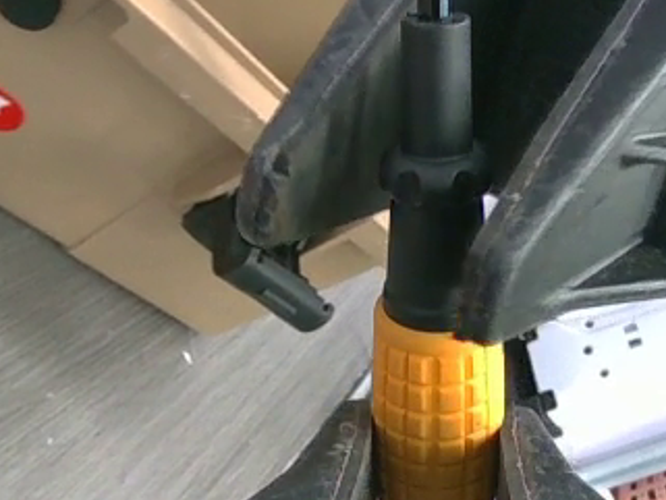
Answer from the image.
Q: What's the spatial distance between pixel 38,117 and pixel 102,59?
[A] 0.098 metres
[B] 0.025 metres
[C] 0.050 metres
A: C
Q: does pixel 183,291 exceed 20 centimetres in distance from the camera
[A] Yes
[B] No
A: A
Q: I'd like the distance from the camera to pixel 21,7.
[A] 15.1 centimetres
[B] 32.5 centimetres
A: B
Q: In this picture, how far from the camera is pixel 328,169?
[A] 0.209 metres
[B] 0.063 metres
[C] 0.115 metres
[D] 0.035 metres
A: C
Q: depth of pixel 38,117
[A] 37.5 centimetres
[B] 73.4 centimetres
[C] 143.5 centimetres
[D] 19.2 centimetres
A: A
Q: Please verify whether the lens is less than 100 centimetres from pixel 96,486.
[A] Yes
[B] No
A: A
